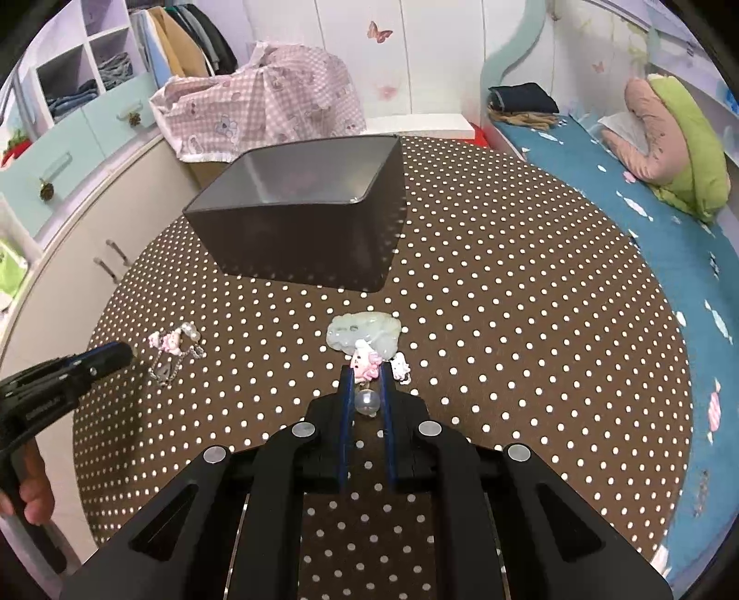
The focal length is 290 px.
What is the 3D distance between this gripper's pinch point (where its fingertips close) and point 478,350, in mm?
68

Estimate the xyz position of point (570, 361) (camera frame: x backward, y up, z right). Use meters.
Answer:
(-0.134, -0.032, 0.121)

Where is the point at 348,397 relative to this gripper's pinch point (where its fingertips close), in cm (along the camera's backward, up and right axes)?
(3.6, 0.6, -0.6)

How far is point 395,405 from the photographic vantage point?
0.281 feet

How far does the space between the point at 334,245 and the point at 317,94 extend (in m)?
1.052

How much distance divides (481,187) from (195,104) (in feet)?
3.132

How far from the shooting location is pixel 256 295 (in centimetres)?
20.4

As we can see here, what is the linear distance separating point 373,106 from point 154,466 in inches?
65.81

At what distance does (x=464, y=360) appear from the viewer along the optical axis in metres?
0.149

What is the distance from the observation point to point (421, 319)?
0.558 ft

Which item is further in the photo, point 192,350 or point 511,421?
point 192,350

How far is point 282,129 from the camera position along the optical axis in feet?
2.317

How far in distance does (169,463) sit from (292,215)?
0.177 m

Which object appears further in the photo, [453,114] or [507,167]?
[453,114]

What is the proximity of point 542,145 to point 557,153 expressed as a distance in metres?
0.078

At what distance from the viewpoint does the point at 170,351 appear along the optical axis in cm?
18.3

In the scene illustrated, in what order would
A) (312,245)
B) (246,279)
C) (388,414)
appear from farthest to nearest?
(246,279) → (312,245) → (388,414)

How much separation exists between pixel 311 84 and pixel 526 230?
3.470ft

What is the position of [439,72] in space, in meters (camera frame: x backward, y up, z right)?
(-1.073, 1.219, 0.391)

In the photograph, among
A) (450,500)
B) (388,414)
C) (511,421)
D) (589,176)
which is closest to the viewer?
(450,500)

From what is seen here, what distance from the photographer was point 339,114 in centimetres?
104.5

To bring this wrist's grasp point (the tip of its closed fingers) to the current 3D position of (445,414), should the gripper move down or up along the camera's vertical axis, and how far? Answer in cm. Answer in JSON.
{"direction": "down", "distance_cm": 1.8}

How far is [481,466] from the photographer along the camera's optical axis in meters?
0.061

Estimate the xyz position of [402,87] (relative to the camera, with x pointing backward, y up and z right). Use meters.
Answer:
(-1.173, 1.163, 0.202)

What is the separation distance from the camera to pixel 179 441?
14.2cm

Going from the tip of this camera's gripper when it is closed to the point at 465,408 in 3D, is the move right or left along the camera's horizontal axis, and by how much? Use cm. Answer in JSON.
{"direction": "right", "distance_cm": 5.1}

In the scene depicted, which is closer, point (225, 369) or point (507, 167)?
point (225, 369)
